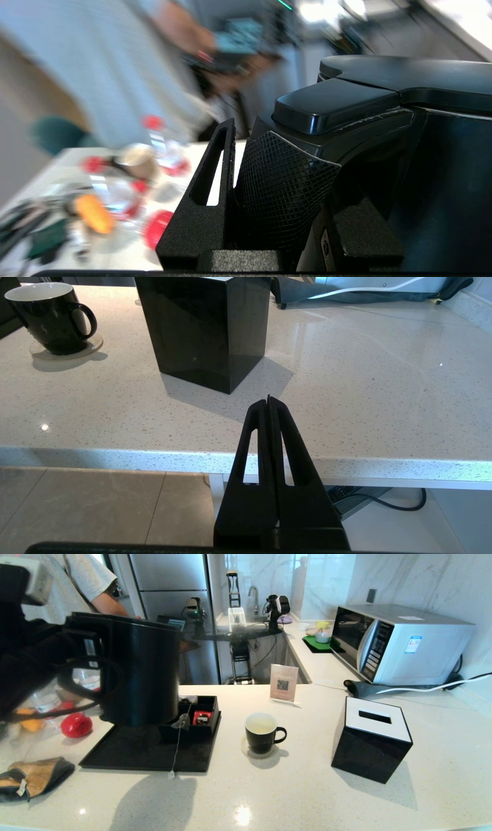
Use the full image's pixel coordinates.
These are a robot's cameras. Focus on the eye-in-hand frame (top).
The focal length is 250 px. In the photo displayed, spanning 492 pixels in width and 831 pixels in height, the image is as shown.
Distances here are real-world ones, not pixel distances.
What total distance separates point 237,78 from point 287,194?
133.2 cm

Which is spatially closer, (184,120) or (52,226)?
(52,226)

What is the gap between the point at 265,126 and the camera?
0.09 meters

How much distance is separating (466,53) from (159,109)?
111.8 cm

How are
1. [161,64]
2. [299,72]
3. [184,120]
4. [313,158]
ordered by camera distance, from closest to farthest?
[313,158] → [161,64] → [184,120] → [299,72]

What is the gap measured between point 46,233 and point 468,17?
168.5cm

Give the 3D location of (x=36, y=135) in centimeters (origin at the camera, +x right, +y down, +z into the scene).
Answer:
(-101.7, -3.4, 120.1)

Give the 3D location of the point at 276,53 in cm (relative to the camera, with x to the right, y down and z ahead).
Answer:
(18.8, -53.9, 151.5)

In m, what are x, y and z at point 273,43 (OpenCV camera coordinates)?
(0.173, -0.612, 1.545)

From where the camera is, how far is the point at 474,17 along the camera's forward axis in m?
1.03

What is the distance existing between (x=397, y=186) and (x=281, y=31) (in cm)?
160.0

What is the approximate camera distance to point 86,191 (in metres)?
0.73

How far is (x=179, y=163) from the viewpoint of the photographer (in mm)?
592

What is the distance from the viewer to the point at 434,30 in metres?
1.15

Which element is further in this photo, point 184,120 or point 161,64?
point 184,120

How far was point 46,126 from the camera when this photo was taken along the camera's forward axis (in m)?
1.30

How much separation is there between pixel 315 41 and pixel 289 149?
1.61m

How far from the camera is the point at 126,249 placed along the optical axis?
0.54 meters

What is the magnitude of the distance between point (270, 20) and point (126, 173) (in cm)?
125.8

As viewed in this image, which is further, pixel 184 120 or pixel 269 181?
pixel 184 120

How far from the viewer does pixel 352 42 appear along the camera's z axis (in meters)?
1.31

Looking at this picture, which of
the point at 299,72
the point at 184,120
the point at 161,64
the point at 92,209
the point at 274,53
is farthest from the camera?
the point at 299,72

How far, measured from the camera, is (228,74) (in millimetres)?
1403
